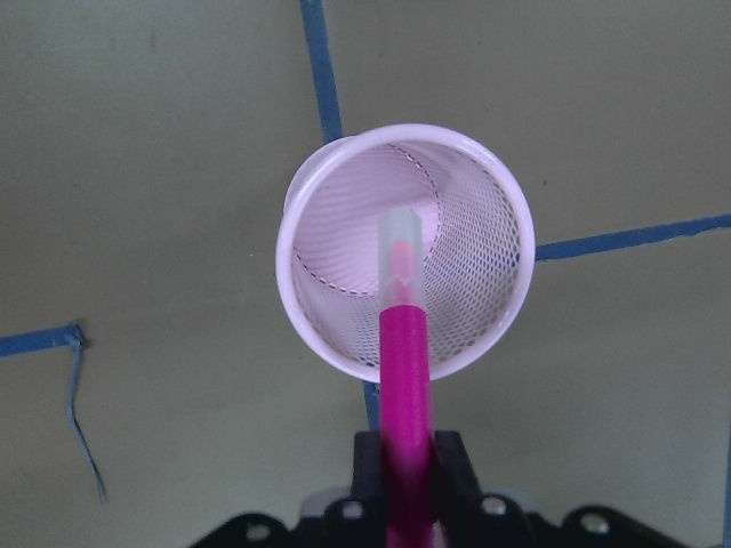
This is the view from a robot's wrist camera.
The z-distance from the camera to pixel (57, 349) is 26.3 centimeters.
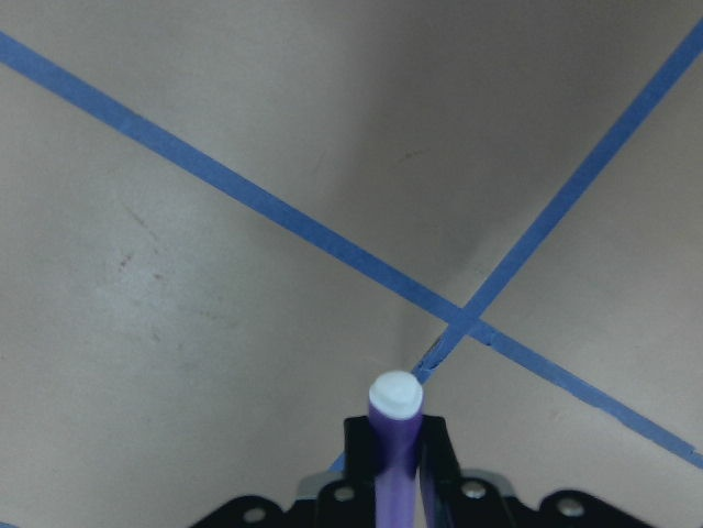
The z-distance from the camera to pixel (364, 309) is 23.8 centimeters.
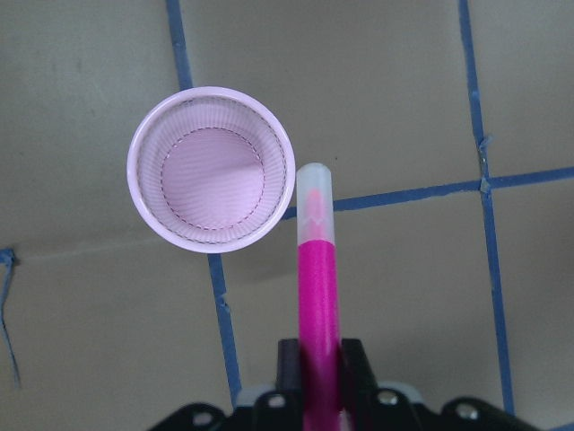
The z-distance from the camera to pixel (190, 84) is 31.5 centimeters.
